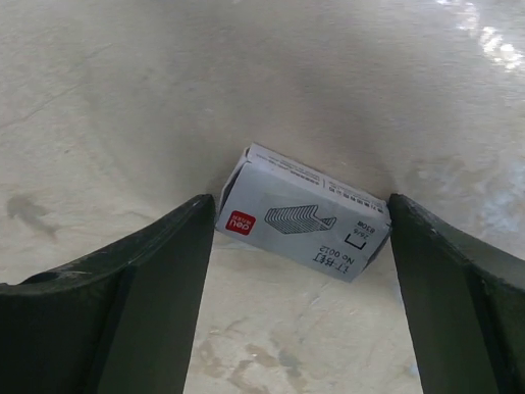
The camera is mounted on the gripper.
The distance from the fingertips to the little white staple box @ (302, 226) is 14 millimetres.
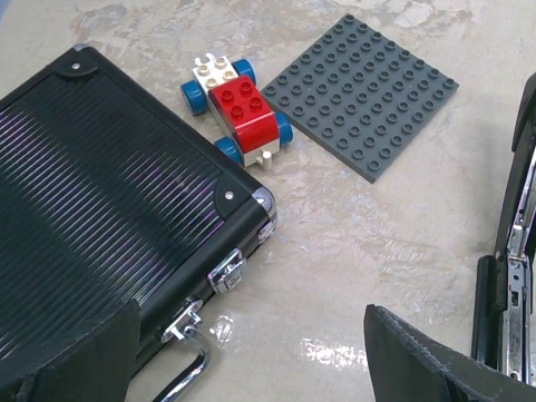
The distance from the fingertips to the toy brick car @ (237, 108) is 219 millimetres.
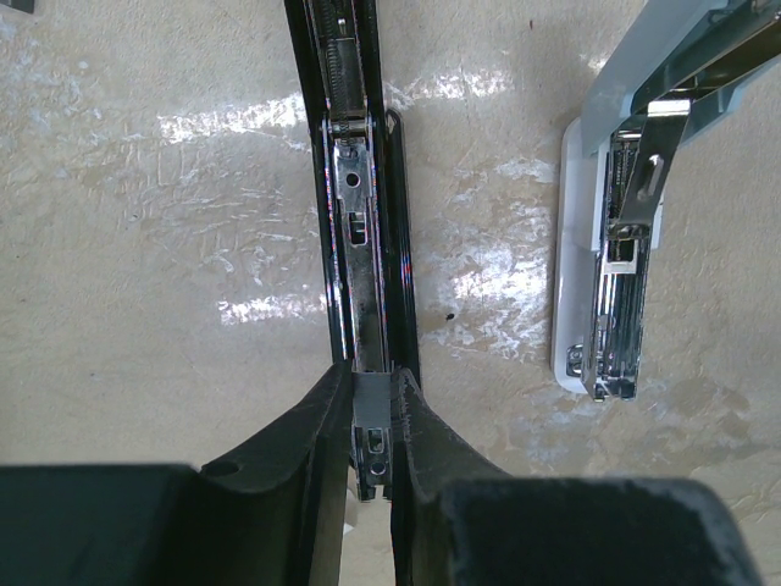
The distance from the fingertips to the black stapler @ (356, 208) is 53 millimetres.
